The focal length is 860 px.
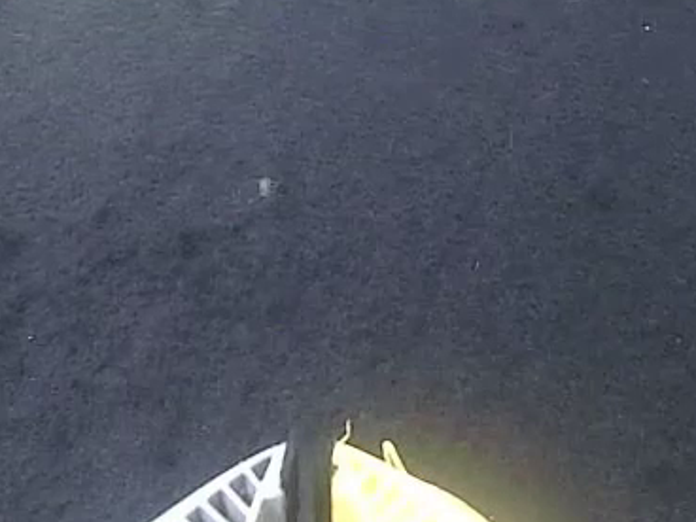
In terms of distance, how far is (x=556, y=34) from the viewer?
1.327 feet

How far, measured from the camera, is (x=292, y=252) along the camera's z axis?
0.308 meters

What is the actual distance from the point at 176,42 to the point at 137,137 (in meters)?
0.070

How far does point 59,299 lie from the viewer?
11.59 inches

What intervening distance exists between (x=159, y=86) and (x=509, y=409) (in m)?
0.215

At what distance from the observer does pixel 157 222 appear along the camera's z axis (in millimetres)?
320

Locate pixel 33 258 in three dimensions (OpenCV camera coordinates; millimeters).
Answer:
(-111, -1, 309)

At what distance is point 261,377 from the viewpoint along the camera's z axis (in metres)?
0.270

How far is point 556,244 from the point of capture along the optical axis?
0.309 m

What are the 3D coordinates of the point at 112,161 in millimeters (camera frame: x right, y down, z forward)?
(-92, -39, 345)

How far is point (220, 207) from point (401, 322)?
87mm

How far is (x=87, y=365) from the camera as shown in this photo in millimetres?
275

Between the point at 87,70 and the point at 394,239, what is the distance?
170 mm

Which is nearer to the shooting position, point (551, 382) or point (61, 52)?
point (551, 382)

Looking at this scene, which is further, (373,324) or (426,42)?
(426,42)

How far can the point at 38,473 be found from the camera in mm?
248

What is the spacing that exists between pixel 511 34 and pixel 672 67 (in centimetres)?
7.4

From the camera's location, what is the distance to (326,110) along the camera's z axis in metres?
0.366

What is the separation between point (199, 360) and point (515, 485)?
0.348ft

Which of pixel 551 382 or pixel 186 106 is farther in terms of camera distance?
pixel 186 106

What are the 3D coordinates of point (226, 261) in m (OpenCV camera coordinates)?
(-0.043, 0.000, 0.305)
